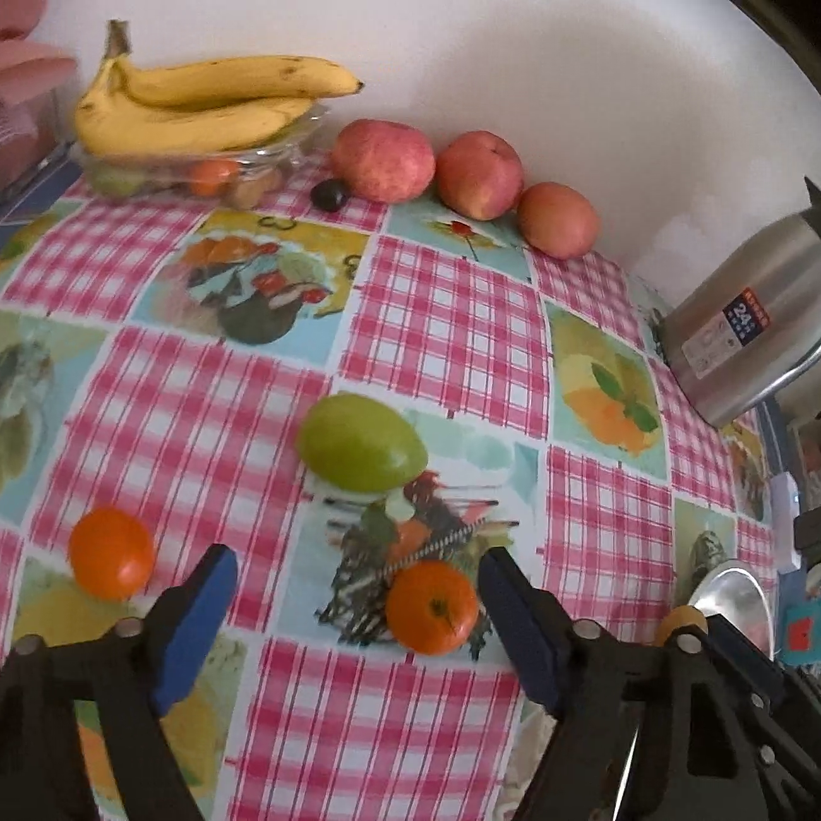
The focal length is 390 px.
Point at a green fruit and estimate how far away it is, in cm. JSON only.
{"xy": [355, 443], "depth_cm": 14.4}
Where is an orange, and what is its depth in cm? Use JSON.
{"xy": [110, 551], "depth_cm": 11.5}
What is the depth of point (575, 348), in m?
0.230
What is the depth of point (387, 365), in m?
0.196
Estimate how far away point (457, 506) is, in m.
0.176
